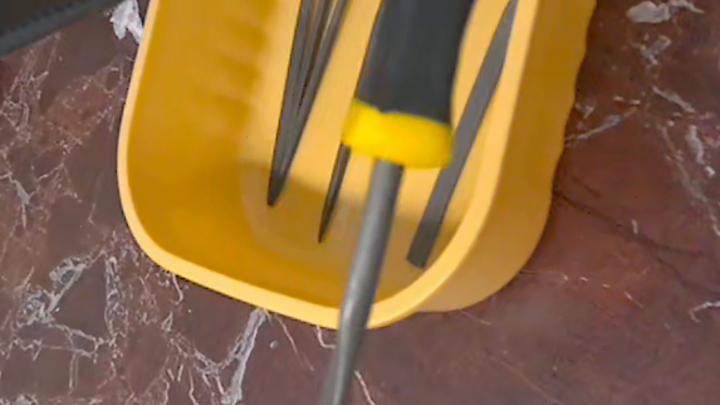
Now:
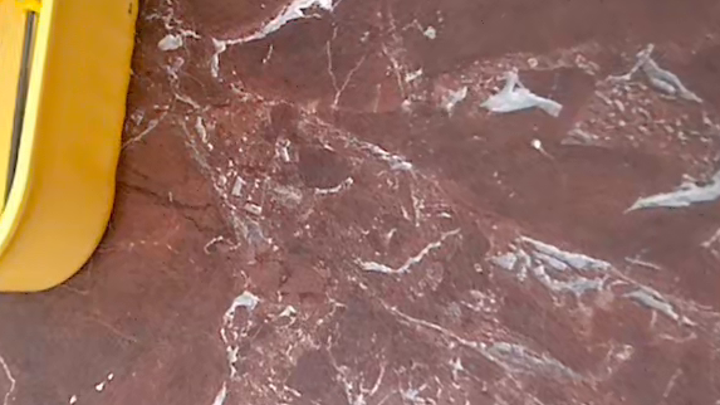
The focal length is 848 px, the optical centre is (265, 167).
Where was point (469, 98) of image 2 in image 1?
out of view
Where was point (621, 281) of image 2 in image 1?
out of view
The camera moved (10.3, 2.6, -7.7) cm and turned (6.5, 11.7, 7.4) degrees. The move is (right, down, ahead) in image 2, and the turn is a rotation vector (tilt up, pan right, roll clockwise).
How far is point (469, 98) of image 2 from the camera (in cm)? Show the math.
Match in image 1: out of view, so can't triangulate
Depth ≈ 29.6 cm
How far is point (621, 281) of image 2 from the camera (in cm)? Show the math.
Match in image 1: out of view, so can't triangulate
Depth ≈ 25.8 cm
